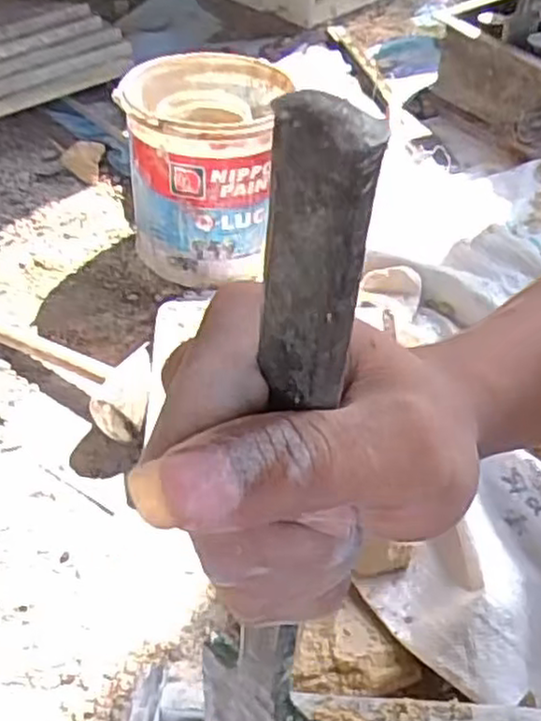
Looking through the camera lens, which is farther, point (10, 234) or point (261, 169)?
point (10, 234)

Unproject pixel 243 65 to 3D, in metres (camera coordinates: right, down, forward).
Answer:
(-0.029, -0.316, 0.789)

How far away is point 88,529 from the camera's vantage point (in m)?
0.602

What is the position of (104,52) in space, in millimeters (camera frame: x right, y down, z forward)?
(-224, -414, 995)

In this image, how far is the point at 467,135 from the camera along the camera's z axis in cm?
105.4

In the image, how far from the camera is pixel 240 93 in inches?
31.49

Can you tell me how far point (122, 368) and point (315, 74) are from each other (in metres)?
0.757

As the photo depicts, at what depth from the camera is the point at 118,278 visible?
81.8 centimetres

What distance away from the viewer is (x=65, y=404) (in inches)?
27.71

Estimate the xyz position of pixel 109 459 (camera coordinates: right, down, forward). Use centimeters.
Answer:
(-14.3, 8.9, 65.4)

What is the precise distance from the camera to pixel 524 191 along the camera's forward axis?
97.6cm

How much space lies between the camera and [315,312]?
0.472 feet

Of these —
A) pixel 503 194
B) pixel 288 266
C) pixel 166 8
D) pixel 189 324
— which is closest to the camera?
pixel 288 266

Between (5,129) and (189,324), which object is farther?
(5,129)

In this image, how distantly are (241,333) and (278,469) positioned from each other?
0.037 m

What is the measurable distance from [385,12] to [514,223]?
638mm

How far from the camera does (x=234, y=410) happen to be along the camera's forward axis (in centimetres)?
15.9

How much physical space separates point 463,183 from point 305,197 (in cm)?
92.6

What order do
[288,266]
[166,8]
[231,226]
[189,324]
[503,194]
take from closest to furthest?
[288,266], [189,324], [231,226], [503,194], [166,8]

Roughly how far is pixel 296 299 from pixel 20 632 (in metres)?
0.488

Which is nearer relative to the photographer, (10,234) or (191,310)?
(191,310)

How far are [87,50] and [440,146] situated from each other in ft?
1.623

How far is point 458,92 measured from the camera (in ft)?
3.580
